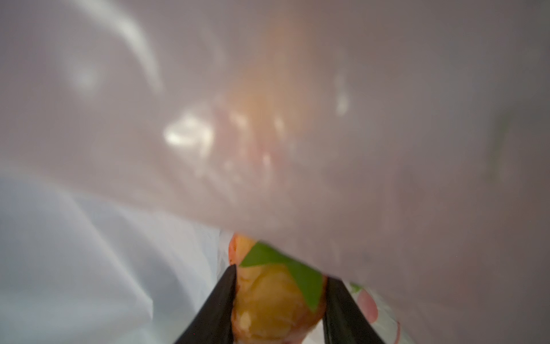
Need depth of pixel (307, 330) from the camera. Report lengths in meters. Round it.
0.07

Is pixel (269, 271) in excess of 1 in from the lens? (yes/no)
yes

